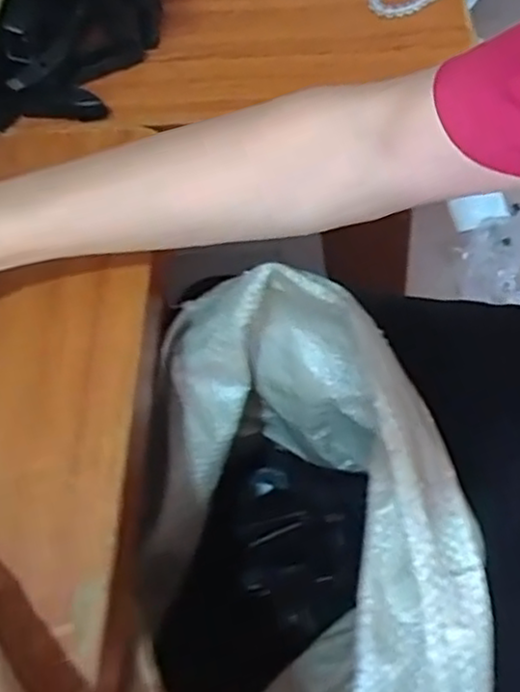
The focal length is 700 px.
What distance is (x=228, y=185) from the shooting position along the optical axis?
0.329 meters

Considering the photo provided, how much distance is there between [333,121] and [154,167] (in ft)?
0.287

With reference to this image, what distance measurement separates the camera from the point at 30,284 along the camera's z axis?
399mm

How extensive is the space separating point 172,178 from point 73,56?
6.59 inches

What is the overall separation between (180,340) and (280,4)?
0.244m

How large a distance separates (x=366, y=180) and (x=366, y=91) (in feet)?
0.142

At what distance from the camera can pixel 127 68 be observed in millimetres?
456

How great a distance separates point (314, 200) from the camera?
0.329m

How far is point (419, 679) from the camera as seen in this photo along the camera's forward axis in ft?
1.188

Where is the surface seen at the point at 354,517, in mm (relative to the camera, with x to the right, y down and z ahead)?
(81, 132, 598)

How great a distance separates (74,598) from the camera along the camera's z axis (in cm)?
33.6

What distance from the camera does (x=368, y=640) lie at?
0.367 meters

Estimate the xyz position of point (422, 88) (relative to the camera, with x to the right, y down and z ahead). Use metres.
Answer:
(0.073, -0.118, 0.294)

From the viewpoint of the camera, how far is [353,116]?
12.00 inches

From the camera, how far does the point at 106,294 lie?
390 mm

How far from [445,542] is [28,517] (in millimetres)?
193

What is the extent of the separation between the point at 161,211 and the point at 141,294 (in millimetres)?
64

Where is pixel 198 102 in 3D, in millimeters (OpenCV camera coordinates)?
(-39, -159, 439)
